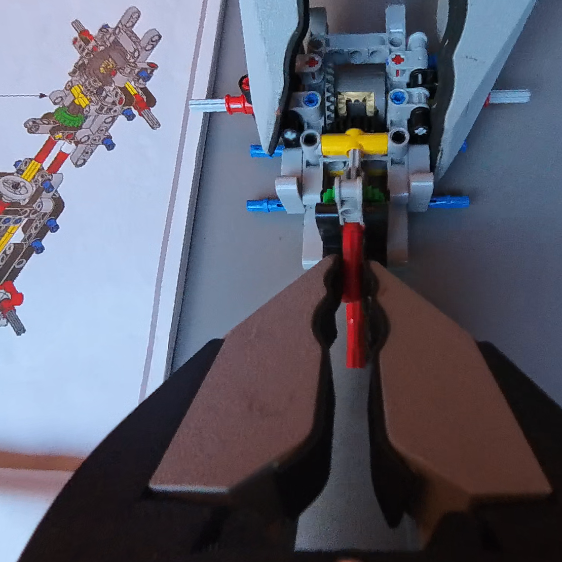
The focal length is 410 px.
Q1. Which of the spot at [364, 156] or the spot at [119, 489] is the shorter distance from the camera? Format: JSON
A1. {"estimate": "spot at [119, 489]"}

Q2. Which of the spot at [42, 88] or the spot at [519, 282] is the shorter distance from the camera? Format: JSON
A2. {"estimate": "spot at [519, 282]"}

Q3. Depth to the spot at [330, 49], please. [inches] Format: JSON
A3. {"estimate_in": 6.5}

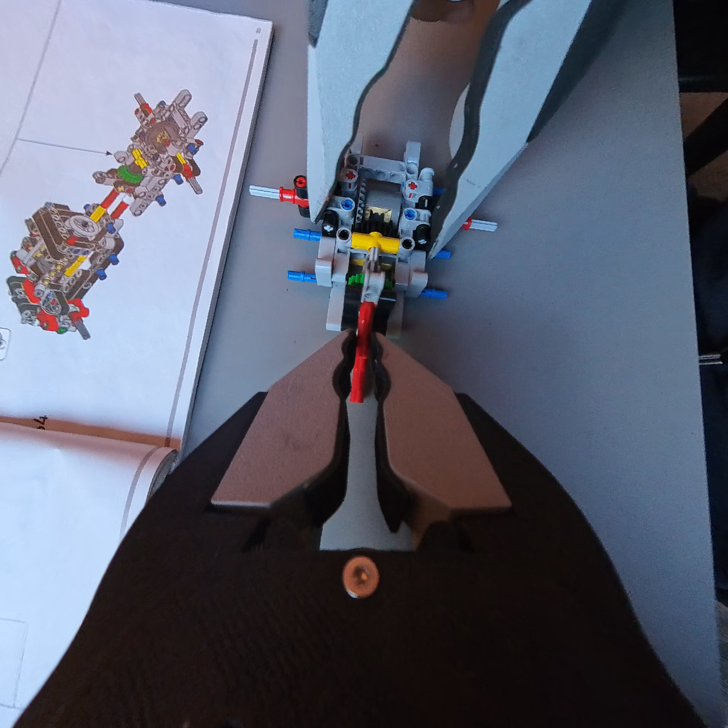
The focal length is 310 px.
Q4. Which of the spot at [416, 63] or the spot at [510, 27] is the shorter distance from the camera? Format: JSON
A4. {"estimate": "spot at [510, 27]"}

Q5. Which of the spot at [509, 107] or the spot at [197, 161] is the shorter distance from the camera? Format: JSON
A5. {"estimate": "spot at [509, 107]"}

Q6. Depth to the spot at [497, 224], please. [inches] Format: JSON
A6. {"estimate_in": 7.3}

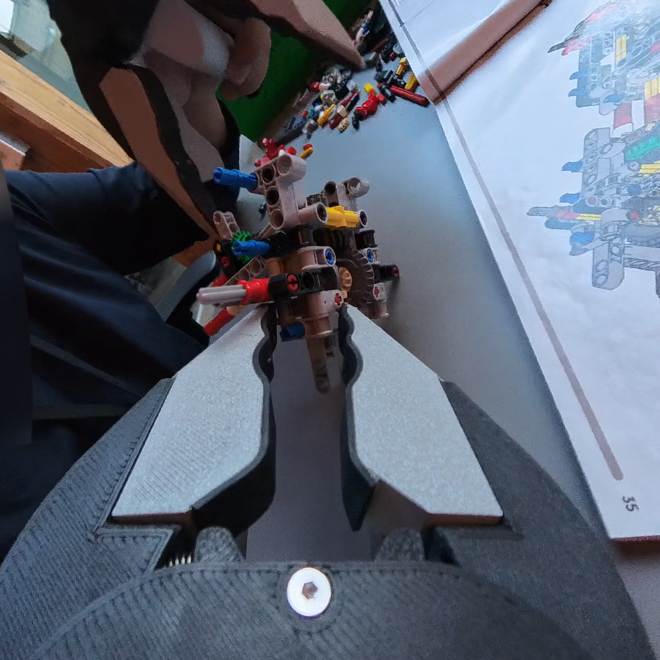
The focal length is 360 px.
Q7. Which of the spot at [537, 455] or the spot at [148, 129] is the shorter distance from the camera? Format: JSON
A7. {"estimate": "spot at [537, 455]"}

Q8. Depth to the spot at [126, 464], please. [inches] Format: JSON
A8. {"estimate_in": 2.7}

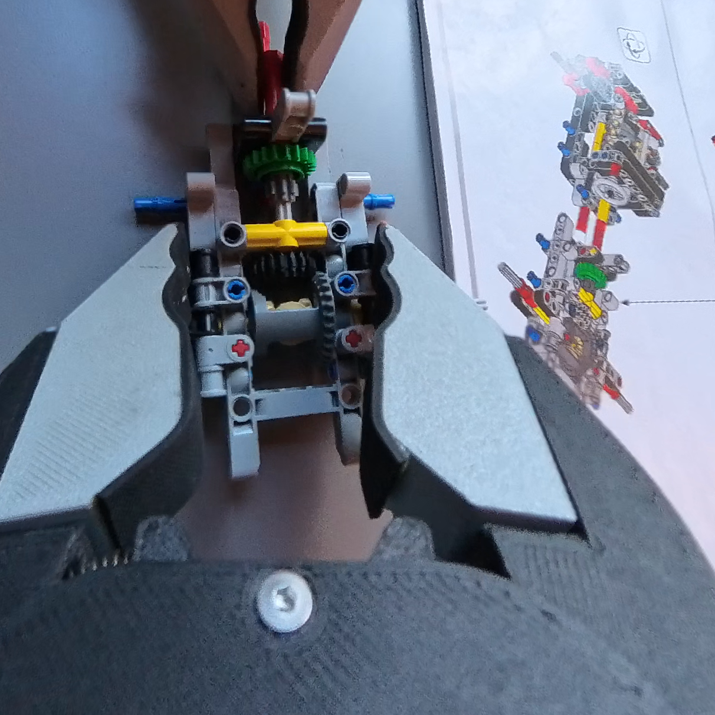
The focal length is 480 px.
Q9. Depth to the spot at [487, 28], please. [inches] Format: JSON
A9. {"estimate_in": 7.3}

